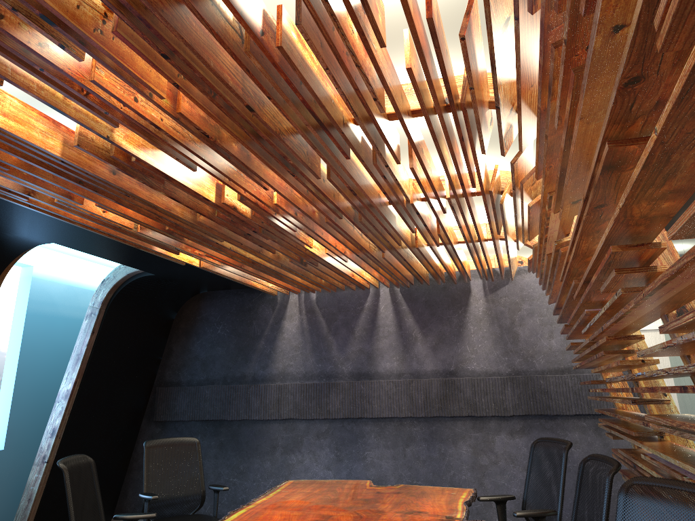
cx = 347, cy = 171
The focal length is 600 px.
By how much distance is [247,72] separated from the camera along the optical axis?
2.64 m

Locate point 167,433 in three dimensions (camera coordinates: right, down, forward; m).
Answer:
(-2.51, 3.66, 8.29)

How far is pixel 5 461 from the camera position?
7.17 meters

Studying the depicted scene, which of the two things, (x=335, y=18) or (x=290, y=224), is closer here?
(x=335, y=18)

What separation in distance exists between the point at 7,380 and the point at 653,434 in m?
7.29

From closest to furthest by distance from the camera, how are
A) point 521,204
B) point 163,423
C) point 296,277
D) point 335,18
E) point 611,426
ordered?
point 335,18, point 521,204, point 611,426, point 296,277, point 163,423

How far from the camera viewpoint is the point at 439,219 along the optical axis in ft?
16.2

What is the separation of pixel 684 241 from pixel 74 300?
784 cm

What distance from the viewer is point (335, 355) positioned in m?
8.02

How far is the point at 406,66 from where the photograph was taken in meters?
2.64

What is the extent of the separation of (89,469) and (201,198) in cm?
203

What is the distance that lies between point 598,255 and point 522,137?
0.73 metres

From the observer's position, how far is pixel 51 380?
8.02m

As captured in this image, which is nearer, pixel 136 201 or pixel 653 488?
pixel 653 488

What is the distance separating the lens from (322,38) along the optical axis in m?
2.56

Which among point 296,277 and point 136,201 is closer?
point 136,201

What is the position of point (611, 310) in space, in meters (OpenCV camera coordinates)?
(1.40, 0.74, 3.15)

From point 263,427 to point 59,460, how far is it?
4493 millimetres

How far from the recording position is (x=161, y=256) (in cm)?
595

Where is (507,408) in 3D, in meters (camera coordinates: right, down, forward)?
(1.94, 2.88, 7.21)

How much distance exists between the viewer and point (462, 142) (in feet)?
11.2

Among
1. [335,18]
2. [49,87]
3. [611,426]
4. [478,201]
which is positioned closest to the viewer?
[335,18]

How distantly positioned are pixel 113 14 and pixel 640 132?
6.86 feet
